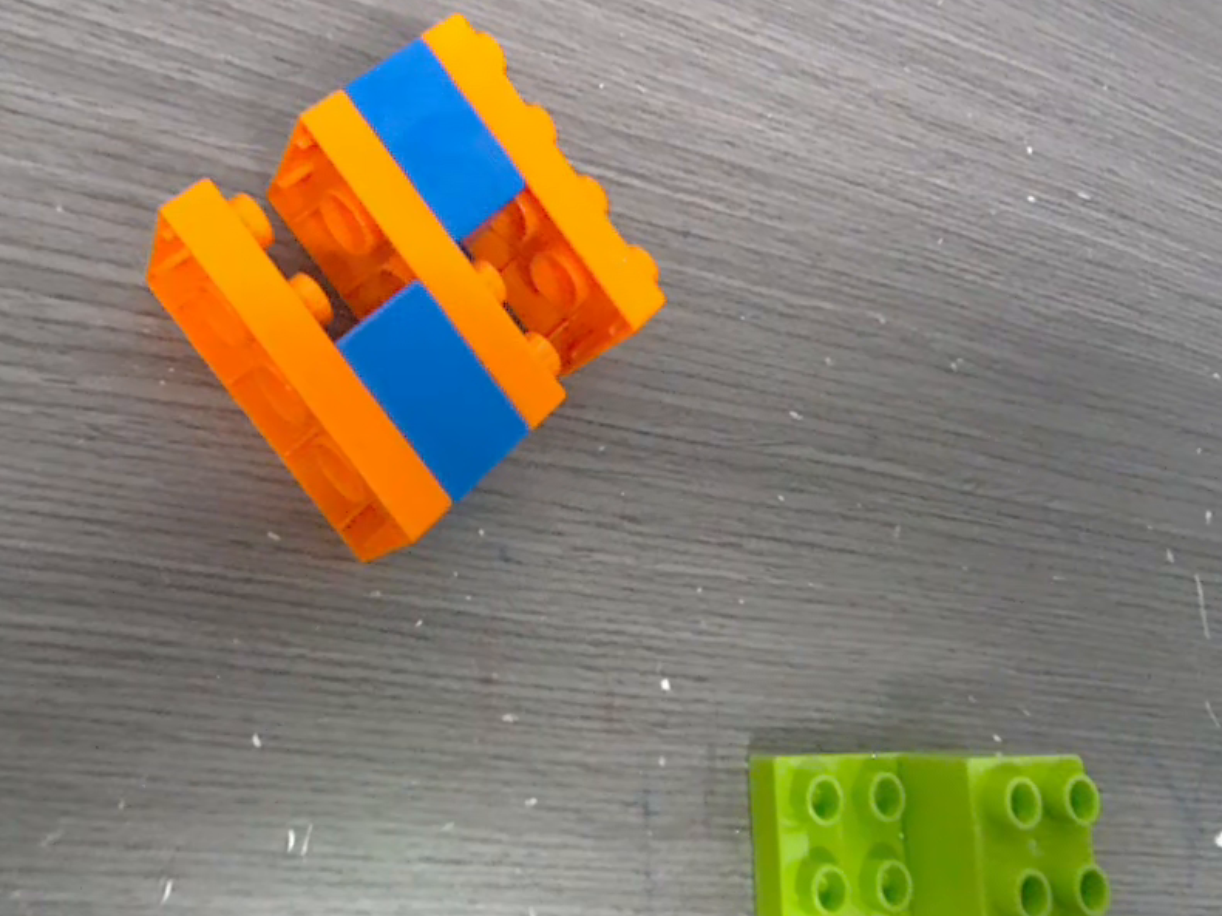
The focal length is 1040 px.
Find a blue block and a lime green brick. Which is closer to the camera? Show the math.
Blue block: at (413, 359), depth ≈ 17.3 cm
Lime green brick: at (949, 842), depth ≈ 20.6 cm
Depths: 17.3 < 20.6
Answer: blue block
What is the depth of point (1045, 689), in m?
0.254
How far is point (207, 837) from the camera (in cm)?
17.6
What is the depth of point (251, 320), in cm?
16.4
